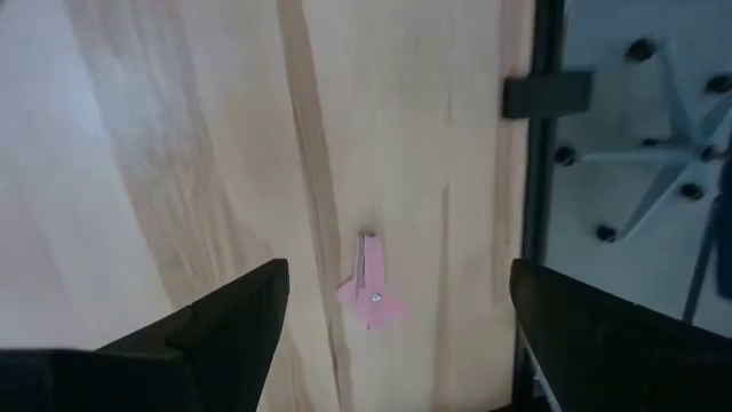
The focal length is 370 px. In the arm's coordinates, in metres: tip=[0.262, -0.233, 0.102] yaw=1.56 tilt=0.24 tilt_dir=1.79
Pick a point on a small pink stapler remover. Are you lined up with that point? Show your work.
Small pink stapler remover: pixel (368, 295)
Spot straight below the gripper: (342, 188)
Gap right in the picture ≈ 0.016 m
Gap up in the picture ≈ -0.074 m
Picture right, in the arm's axes = (cos(yaw), sin(yaw)) = (cos(1.56), sin(1.56)) = (0.011, 1.000)
Picture up, in the arm's axes = (-sin(yaw), cos(yaw)) = (-1.000, 0.011)
Move = gap right · picture right + gap up · picture up = 0.016 · (0.011, 1.000) + (-0.074) · (-1.000, 0.011) = (0.074, 0.015) m
Goal = tip + move = (0.262, -0.233) + (0.074, 0.015) = (0.336, -0.218) m
Distance to move = √(0.074² + 0.015²) = 0.076 m
Lined up (within 0.02 m)? 0.076 ≥ 0.02, so no
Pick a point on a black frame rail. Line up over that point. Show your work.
Black frame rail: pixel (538, 172)
Spot straight below the gripper: (342, 188)
Gap right in the picture ≈ 0.130 m
Gap up in the picture ≈ 0.002 m
Picture right, in the arm's axes = (cos(yaw), sin(yaw)) = (cos(1.56), sin(1.56)) = (0.011, 1.000)
Picture up, in the arm's axes = (-sin(yaw), cos(yaw)) = (-1.000, 0.011)
Move = gap right · picture right + gap up · picture up = 0.130 · (0.011, 1.000) + 0.002 · (-1.000, 0.011) = (-0.001, 0.130) m
Goal = tip + move = (0.262, -0.233) + (-0.001, 0.130) = (0.261, -0.103) m
Distance to move = √((-0.001)² + 0.130²) = 0.130 m
Already lined up (within 0.02 m)? 0.130 ≥ 0.02, so no
